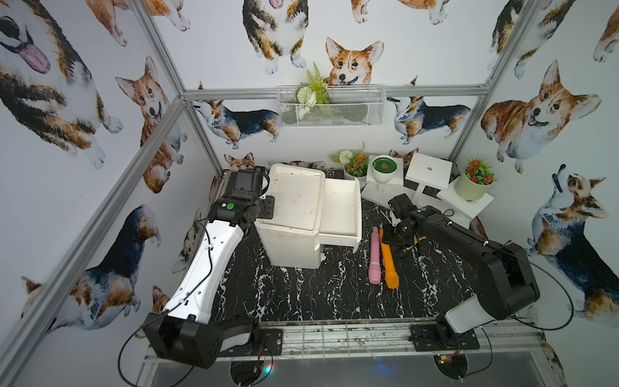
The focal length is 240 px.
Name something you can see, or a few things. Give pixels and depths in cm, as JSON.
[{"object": "green pot red flowers", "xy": [471, 185], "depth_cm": 84.4}, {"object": "white cup green inside", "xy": [384, 167], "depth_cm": 92.6}]
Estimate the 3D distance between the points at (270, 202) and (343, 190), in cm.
33.5
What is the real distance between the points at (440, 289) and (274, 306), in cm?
58.7
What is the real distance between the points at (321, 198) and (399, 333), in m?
0.503
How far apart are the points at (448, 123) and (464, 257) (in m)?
0.750
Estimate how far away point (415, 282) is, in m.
0.873
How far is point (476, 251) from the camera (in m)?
0.495
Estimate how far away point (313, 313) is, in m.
0.810
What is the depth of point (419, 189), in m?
0.995
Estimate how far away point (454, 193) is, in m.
0.937
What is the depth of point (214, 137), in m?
1.107
